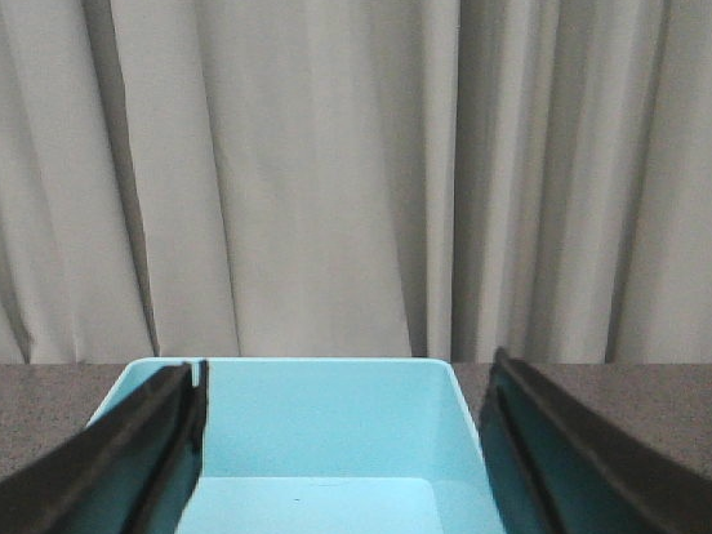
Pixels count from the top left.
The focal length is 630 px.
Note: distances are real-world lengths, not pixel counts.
<question>Measure the spot at pixel (164,501) to the spot at pixel (167,154), straight line. Spell it out.</question>
<answer>fifty-five centimetres</answer>
<question>What distance is the spot at pixel (164,501) from the camera at? Spell it out.</question>
<answer>ten centimetres</answer>
<question>Is the spot at pixel (494,34) less than 39 centimetres out from the lens?</question>
<answer>no</answer>
<question>Depth reading at the spot at pixel (450,136)? Spell it out.</question>
<answer>sixty-three centimetres</answer>
<question>The spot at pixel (679,120) is less than 40 centimetres from camera, true?</question>
<answer>no</answer>
<question>Camera-to-spot at pixel (205,41) range? Spell it out.</question>
<answer>sixty centimetres</answer>
<question>How far is the spot at pixel (187,253) from where the picture was taken? Spell it out.</question>
<answer>sixty-four centimetres</answer>
